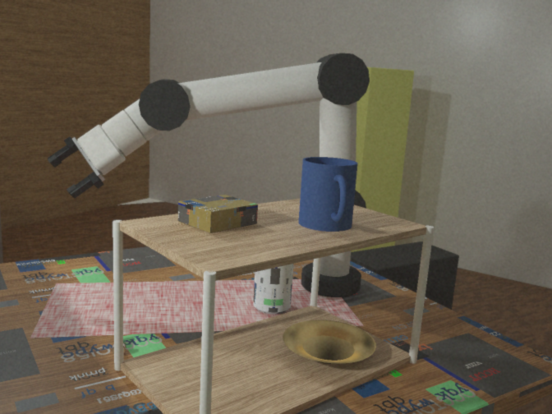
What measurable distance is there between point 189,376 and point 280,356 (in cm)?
14.2

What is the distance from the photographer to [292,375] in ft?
2.563

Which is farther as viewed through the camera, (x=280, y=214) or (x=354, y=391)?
(x=280, y=214)

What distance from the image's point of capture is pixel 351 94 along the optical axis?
101.1 centimetres

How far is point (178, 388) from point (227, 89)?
0.542 metres

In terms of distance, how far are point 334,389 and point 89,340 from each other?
389 mm

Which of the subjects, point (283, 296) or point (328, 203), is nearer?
point (328, 203)

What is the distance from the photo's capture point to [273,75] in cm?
102.7

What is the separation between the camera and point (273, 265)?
2.070ft

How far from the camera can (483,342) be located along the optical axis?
0.943 metres

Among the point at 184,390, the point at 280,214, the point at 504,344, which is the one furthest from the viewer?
the point at 504,344

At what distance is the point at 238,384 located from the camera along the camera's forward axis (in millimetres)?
753

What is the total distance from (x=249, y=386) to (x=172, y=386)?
10.2cm

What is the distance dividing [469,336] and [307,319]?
0.918 feet

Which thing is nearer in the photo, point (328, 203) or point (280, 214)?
point (328, 203)

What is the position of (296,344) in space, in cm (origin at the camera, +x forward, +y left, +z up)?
(85.0, -3.1, -20.9)

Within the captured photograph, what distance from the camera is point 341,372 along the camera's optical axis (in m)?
0.798

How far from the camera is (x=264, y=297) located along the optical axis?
3.255 feet

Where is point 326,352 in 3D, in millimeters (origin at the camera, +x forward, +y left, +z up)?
(844, -76, -220)

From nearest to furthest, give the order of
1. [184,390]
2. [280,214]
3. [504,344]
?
1. [184,390]
2. [280,214]
3. [504,344]

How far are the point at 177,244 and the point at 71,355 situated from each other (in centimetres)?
29.9

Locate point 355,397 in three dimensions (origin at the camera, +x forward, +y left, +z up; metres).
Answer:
(0.756, -0.107, -0.258)

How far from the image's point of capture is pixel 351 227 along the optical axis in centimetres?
77.9
